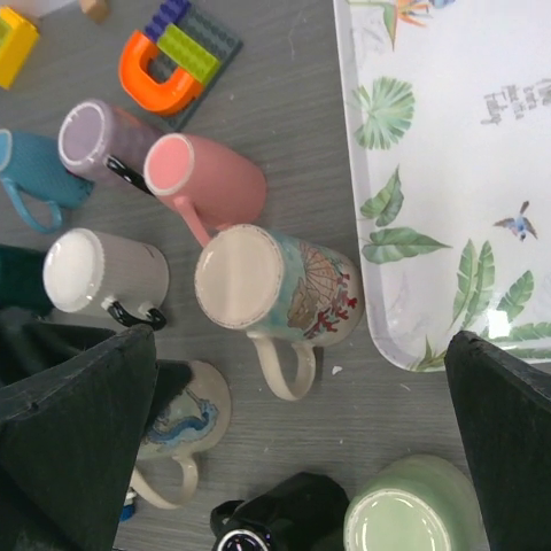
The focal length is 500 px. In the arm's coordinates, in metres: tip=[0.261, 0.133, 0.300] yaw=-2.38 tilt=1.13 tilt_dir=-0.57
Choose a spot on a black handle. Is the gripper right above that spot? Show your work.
Black handle: at (124, 315)
Going straight down, the gripper lands at: (462, 366)
Error right in the image ≈ -0.308 m
Error up in the image ≈ 0.052 m
Image right, in the arm's axes = (cos(yaw), sin(yaw)) = (cos(-2.38), sin(-2.38)) = (-0.724, -0.690)
Image up, in the arm's axes = (-sin(yaw), cos(yaw)) = (0.690, -0.724)
Move = error right · image right + error up · image up = -0.308 · (-0.724, -0.690) + 0.052 · (0.690, -0.724) = (0.259, 0.175) m
Target = tip + move = (0.261, 0.133) + (0.259, 0.175) = (0.520, 0.308) m
Distance to move = √(0.259² + 0.175²) = 0.313 m
Lined up (within 0.02 m)? 0.313 ≥ 0.02, so no
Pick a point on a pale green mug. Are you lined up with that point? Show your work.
Pale green mug: at (404, 518)
Going straight down, the gripper lands at: (462, 366)
Error right in the image ≈ -0.029 m
Error up in the image ≈ -0.100 m
Image right, in the arm's axes = (cos(yaw), sin(yaw)) = (cos(-2.38), sin(-2.38)) = (-0.724, -0.690)
Image up, in the arm's axes = (-sin(yaw), cos(yaw)) = (0.690, -0.724)
Move = error right · image right + error up · image up = -0.029 · (-0.724, -0.690) + (-0.100) · (0.690, -0.724) = (-0.048, 0.092) m
Target = tip + move = (0.261, 0.133) + (-0.048, 0.092) = (0.213, 0.225) m
Distance to move = √((-0.048)² + 0.092²) = 0.104 m
Lined up (within 0.02 m)? 0.104 ≥ 0.02, so no
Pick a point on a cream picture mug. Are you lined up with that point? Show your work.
Cream picture mug: at (186, 426)
Going straight down, the gripper lands at: (462, 366)
Error right in the image ≈ -0.232 m
Error up in the image ≈ -0.051 m
Image right, in the arm's axes = (cos(yaw), sin(yaw)) = (cos(-2.38), sin(-2.38)) = (-0.724, -0.690)
Image up, in the arm's axes = (-sin(yaw), cos(yaw)) = (0.690, -0.724)
Move = error right · image right + error up · image up = -0.232 · (-0.724, -0.690) + (-0.051) · (0.690, -0.724) = (0.133, 0.197) m
Target = tip + move = (0.261, 0.133) + (0.133, 0.197) = (0.394, 0.330) m
Distance to move = √(0.133² + 0.197²) = 0.238 m
Lined up (within 0.02 m)? 0.238 ≥ 0.02, so no
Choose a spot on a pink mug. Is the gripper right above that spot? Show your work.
Pink mug: at (209, 177)
Going straight down, the gripper lands at: (462, 366)
Error right in the image ≈ -0.195 m
Error up in the image ≈ 0.167 m
Image right, in the arm's axes = (cos(yaw), sin(yaw)) = (cos(-2.38), sin(-2.38)) = (-0.724, -0.690)
Image up, in the arm's axes = (-sin(yaw), cos(yaw)) = (0.690, -0.724)
Move = error right · image right + error up · image up = -0.195 · (-0.724, -0.690) + 0.167 · (0.690, -0.724) = (0.256, 0.014) m
Target = tip + move = (0.261, 0.133) + (0.256, 0.014) = (0.517, 0.147) m
Distance to move = √(0.256² + 0.014²) = 0.256 m
Lined up (within 0.02 m)? 0.256 ≥ 0.02, so no
